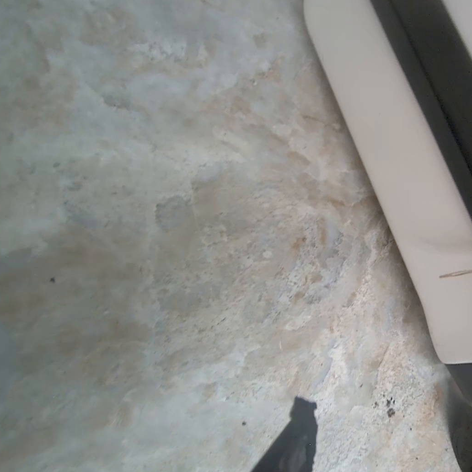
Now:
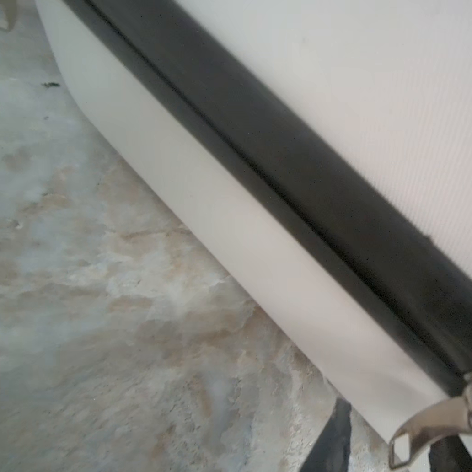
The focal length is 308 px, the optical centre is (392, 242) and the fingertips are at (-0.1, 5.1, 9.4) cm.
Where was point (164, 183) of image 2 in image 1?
[348, 95]
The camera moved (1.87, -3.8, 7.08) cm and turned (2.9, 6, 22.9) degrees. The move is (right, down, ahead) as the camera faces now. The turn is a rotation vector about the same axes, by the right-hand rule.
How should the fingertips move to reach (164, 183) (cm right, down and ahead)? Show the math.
Match in image 1: (348, 95)
Lens distortion: small
Without the rotation = (348, 95) rotated by (-2.9, -6, -22.9) degrees = (265, 144)
Shift in x = 265 - 164 = 101 px
Pixels from centre = 265 - 392 = -127 px
Depth = (focal length * move right - pixels from centre * move ahead) / shift = (308 * 1.87 - (-127) * 7.08) / 101 = (575.96 - (-899.16)) / 101 = 1475.12 / 101 = 14.6 cm
Right of the camera = (x - centre x) * depth / focal length = (164 - 392) * 14.6 / 308 = -10.8 cm
Down from the camera = (y - centre y) * depth / focal length = (183 - 242) * 14.6 / 308 = -2.8 cm
From the fingertips = (right, down, depth) - fingertips = (-10.8, -2.8, 14.6) - (-0.1, 5.1, 9.4) = (-10.7, -7.9, 5.2) cm
Between the fingers? no
